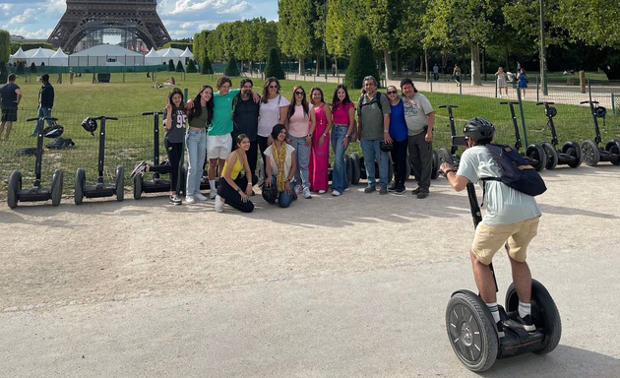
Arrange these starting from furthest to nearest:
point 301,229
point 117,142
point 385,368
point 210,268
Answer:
point 117,142 > point 301,229 > point 210,268 > point 385,368

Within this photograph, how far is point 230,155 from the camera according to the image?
29.6 ft

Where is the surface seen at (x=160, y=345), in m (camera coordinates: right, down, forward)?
(-1.08, 1.13, 4.88)

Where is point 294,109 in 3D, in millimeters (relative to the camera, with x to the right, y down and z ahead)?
(-225, -1168, 9883)

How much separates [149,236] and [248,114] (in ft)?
8.79

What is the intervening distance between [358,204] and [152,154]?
644cm

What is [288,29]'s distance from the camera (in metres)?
67.8

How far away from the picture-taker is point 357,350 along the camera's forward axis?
4734 mm

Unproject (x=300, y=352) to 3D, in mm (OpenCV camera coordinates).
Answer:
(-66, 1153, 4719)

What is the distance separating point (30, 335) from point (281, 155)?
16.6ft

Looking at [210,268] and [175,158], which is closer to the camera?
[210,268]

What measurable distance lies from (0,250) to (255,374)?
439 cm

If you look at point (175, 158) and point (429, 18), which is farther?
point (429, 18)

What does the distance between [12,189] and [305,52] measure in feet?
184

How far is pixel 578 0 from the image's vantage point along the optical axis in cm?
2823

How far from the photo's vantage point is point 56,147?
15.4 metres

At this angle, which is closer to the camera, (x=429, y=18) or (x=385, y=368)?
(x=385, y=368)

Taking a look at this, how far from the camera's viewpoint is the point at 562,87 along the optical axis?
127ft

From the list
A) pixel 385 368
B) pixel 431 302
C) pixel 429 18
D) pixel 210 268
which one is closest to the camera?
pixel 385 368

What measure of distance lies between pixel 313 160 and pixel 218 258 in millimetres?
3761

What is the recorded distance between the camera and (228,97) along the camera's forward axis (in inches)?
383

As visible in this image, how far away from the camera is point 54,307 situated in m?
5.71

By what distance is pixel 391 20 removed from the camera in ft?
155
